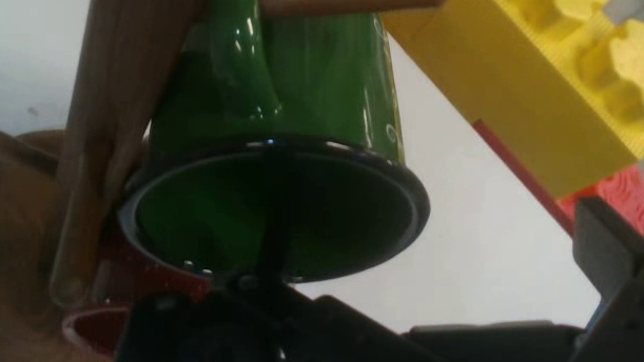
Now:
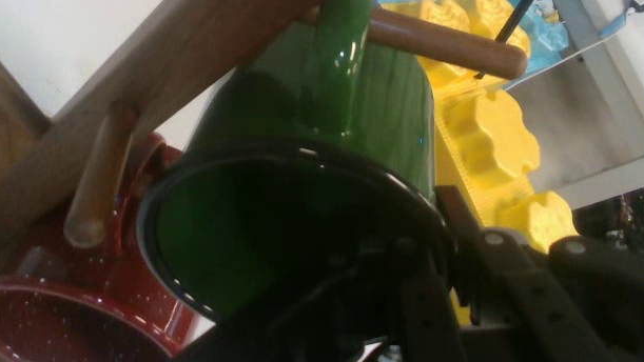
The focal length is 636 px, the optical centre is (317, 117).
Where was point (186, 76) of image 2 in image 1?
[128, 105]
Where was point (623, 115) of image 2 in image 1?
out of view
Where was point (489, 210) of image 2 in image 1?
[568, 61]
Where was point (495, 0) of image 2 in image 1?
out of view
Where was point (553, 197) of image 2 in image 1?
[634, 25]
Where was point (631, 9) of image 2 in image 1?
out of view
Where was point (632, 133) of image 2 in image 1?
out of view
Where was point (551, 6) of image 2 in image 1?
out of view
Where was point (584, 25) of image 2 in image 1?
out of view
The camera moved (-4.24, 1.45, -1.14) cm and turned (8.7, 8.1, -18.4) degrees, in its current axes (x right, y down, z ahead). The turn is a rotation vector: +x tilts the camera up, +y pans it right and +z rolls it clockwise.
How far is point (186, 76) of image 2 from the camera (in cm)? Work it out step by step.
Same point in image 1: (128, 105)
Lens distortion: small
Without the rotation = (128, 105) rotated by (-8.7, -8.1, 18.4) degrees = (25, 125)
Shift in x = 25 - 186 = -161 px
Pixels from centre = 25 - 317 = -292 px
Depth = (focal length × move right - pixels from centre × move ahead) / shift = (636 × (-4.24) - (-292) × (-1.14)) / (-161) = (-2696.64 - 332.88) / (-161) = -3029.52 / (-161) = 18.8 cm
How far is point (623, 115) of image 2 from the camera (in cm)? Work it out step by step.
Same point in image 1: out of view, so can't triangulate
Estimated depth ≈ 128.6 cm
